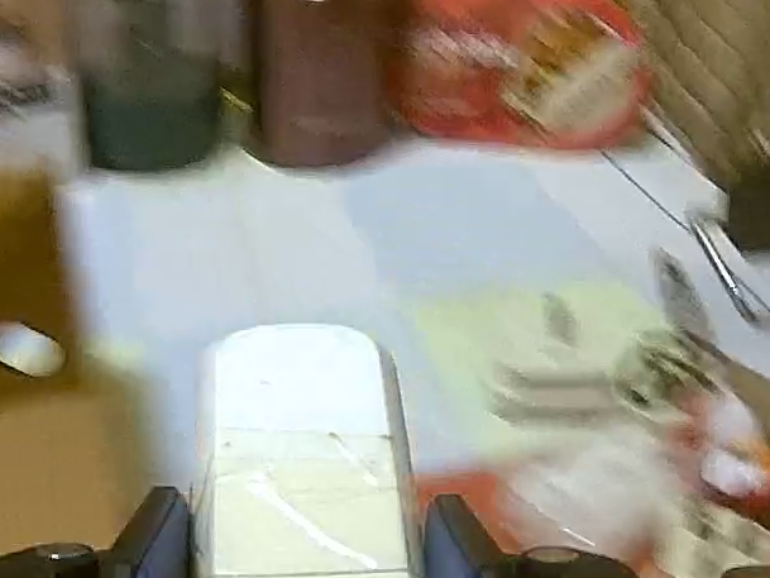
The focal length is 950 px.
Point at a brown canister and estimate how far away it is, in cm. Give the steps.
Location: (319, 32)
Edge pixels: (250, 35), (402, 31)
Size in the image = √((402 − 250)² + (35 − 31)²) = 152 px
Real size ≈ 11.4 cm
Distance from the camera = focal length × real size / size in the image = 950 × 11.4 / 152 = 71.2 cm
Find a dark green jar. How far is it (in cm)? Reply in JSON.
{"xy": [144, 57], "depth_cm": 65.2}
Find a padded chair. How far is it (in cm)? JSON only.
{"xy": [768, 25], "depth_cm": 81.9}
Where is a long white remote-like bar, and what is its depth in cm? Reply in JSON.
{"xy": [306, 493], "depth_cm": 14.5}
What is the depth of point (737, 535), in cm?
35.9
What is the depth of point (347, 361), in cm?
16.7
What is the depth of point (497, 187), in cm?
68.2
